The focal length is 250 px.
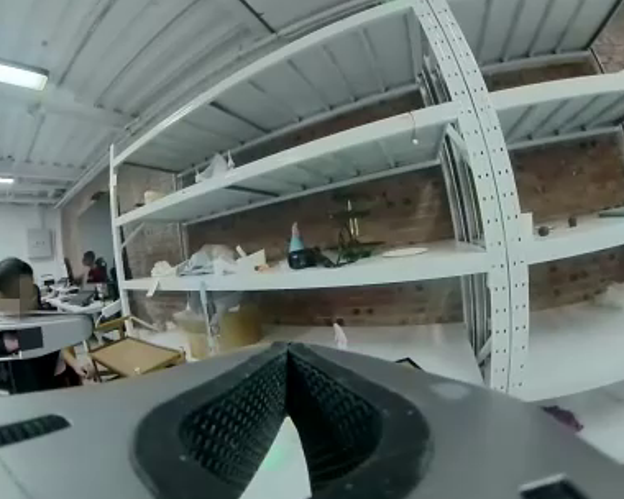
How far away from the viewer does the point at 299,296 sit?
160.8 cm

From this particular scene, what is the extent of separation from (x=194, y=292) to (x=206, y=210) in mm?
630

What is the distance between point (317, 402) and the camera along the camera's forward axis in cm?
9.3

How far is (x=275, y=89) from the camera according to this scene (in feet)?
3.394

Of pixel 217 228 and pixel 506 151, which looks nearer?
pixel 506 151

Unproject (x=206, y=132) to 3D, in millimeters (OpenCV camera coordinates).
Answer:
(-628, -701, 1306)

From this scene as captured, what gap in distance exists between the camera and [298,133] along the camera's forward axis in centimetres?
147.6

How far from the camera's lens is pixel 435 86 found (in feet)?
3.521

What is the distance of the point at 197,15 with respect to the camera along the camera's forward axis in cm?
127.6

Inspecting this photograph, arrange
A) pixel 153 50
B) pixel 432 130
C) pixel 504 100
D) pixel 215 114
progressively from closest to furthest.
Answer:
1. pixel 504 100
2. pixel 432 130
3. pixel 215 114
4. pixel 153 50

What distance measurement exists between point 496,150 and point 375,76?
30.62 inches

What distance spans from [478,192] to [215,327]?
3.635 feet

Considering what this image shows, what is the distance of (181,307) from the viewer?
2138 mm

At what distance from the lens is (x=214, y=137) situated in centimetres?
140.2

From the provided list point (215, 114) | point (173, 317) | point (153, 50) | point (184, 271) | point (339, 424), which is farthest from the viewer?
point (173, 317)

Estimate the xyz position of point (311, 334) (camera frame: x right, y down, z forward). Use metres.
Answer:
(-0.001, 0.486, 1.402)

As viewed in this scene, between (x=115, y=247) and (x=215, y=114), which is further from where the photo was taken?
(x=115, y=247)

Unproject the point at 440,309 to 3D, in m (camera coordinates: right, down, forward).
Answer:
(0.696, 0.329, 1.276)

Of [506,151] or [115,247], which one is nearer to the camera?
[506,151]

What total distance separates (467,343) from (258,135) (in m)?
1.638

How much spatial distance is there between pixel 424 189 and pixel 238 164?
1.248 m

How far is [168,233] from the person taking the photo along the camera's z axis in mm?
2108

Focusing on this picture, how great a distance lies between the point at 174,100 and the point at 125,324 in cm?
191.7
